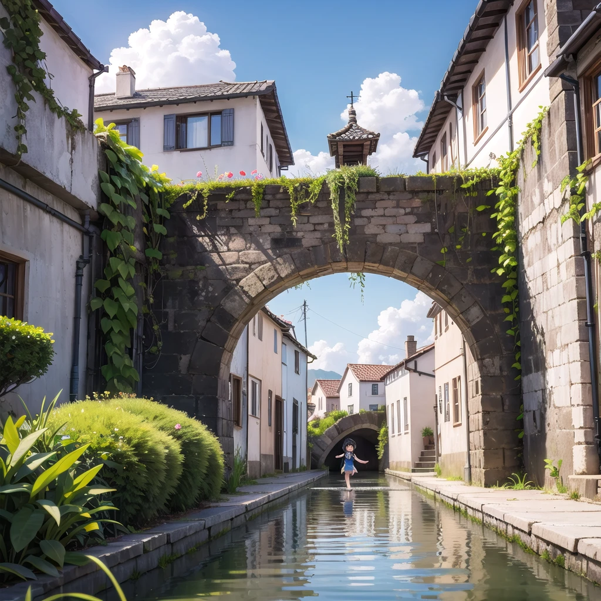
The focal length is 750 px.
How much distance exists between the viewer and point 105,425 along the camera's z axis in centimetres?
597

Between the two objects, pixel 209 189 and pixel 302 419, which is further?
pixel 302 419

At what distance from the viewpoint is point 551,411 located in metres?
9.50

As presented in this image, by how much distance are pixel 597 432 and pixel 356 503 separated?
5.00 meters

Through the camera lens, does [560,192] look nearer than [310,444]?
Yes

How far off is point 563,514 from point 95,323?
6695 millimetres

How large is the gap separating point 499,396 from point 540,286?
6.29 feet

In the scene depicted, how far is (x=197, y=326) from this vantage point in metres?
11.5

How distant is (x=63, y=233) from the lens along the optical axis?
9.50m

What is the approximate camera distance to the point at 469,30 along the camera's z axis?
13227 millimetres

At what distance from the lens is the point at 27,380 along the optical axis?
6.58 m

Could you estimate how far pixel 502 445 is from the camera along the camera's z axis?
10.8 meters

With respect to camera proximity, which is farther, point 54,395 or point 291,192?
point 291,192

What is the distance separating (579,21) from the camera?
30.0 feet

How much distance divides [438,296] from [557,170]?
3.13 m

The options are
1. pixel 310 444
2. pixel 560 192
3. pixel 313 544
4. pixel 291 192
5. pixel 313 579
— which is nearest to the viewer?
pixel 313 579

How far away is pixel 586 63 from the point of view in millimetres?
8445

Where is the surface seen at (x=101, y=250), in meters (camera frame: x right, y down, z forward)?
(-2.83, -0.71, 10.57)

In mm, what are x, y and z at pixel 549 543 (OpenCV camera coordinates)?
(1751, 1714, 5250)

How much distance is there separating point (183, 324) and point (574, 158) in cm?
612

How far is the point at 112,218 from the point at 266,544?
534 cm

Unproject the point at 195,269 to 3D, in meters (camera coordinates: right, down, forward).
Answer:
(-1.64, -0.48, 11.65)

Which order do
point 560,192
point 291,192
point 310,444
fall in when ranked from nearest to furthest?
point 560,192, point 291,192, point 310,444
